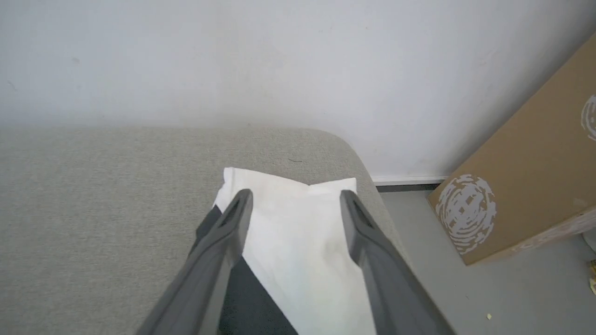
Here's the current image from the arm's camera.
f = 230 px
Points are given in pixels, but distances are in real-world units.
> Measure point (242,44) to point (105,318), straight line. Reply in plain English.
Roughly 38.6 centimetres in a straight line.
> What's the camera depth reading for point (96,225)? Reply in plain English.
About 22.5 centimetres.
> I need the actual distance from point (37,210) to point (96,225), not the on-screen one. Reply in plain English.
It's about 6.7 centimetres.
